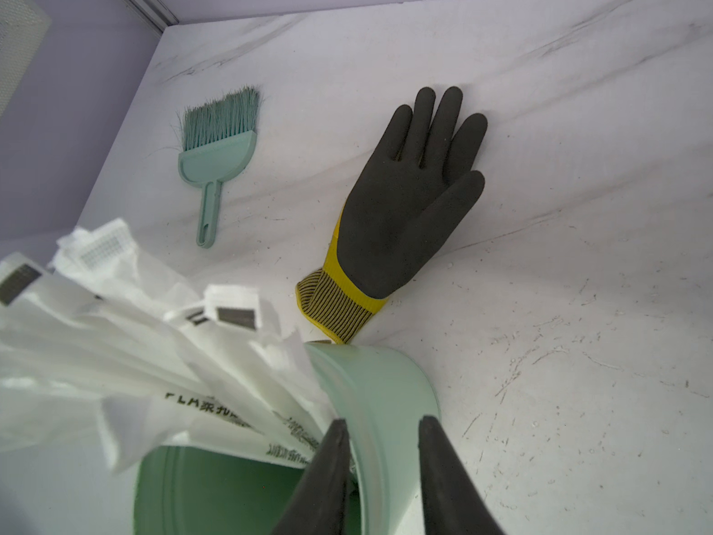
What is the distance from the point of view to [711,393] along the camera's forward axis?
0.175 meters

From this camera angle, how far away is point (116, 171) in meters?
0.494

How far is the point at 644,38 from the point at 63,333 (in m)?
0.406

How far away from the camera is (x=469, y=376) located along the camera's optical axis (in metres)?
0.233

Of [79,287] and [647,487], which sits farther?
[647,487]

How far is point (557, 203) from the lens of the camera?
23.4 cm

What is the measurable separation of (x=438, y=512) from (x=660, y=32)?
1.210ft

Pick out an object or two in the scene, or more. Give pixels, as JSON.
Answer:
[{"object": "cup wall", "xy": [375, 385]}, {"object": "straws", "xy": [115, 344]}]

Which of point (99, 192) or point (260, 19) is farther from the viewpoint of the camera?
point (99, 192)

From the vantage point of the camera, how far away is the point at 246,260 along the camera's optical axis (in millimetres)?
350

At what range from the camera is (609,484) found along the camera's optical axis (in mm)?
186

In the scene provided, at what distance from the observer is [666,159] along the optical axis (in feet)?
0.689

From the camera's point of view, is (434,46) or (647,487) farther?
(434,46)

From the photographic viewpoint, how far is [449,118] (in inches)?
10.49

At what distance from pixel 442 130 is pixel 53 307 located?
0.271 metres

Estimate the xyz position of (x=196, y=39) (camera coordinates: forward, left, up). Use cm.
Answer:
(49.4, 24.9, 33.4)

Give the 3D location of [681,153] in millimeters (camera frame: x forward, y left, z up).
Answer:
(207, -244, 80)

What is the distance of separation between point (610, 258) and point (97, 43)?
2.382ft
